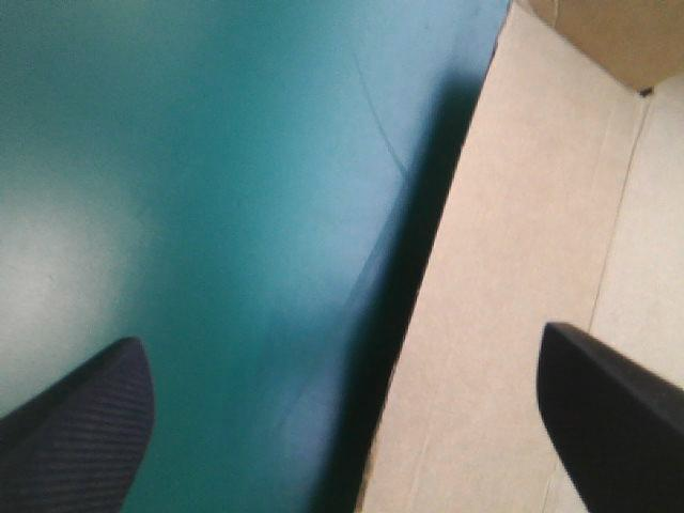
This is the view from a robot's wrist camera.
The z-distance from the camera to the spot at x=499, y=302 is 24.5 cm.
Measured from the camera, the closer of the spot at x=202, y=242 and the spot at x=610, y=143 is the spot at x=202, y=242.
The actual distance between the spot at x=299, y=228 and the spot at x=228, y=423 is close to 8.5 cm.
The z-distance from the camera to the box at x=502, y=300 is 24.6 cm.
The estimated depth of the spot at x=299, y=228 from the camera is 22.8 cm.
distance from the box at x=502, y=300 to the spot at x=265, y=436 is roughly 12.1 cm
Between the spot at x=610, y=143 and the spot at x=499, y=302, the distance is 9.9 cm.
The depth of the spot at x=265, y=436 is 21.7 cm.
